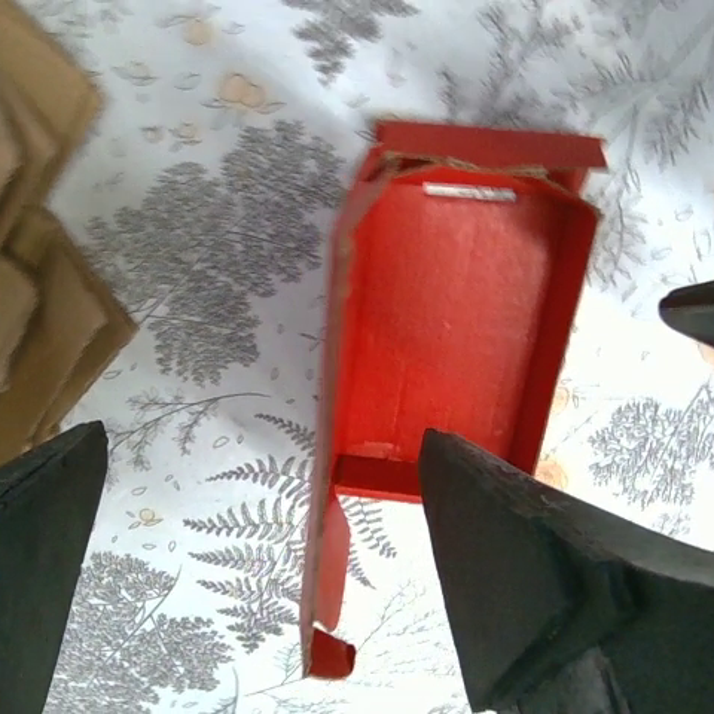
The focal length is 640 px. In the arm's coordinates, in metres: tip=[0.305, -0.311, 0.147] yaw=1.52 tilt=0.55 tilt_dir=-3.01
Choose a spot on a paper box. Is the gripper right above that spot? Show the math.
Paper box: at (466, 222)
Going straight down, the gripper lands at: (294, 307)
Gap right in the image ~ 0.067 m
Gap up in the image ~ 0.037 m
Image right, in the arm's axes = (cos(yaw), sin(yaw)) = (cos(1.52), sin(1.52)) = (0.051, 0.999)
Image up, in the arm's axes = (-sin(yaw), cos(yaw)) = (-0.999, 0.051)
Move = gap right * image right + gap up * image up = 0.067 * (0.051, 0.999) + 0.037 * (-0.999, 0.051) = (-0.034, 0.069) m
Target = tip + move = (0.305, -0.311) + (-0.034, 0.069) = (0.271, -0.242) m
Length of the move = sqrt((-0.034)**2 + 0.069**2) = 0.077 m
Lined up (within 0.02 m)? 0.077 >= 0.02, so no
